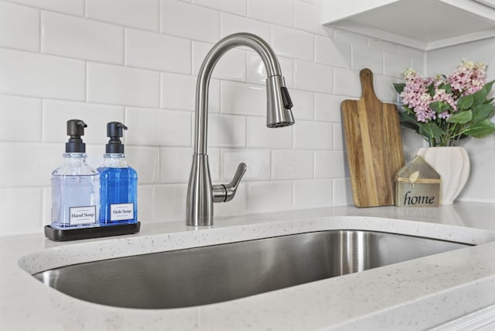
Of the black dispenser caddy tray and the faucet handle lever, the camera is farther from the faucet handle lever.
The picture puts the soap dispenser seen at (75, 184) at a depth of 1.2 meters.
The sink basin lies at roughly 1.3 meters from the camera.
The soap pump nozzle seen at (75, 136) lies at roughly 1.2 meters from the camera.
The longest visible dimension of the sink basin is 0.8 meters.
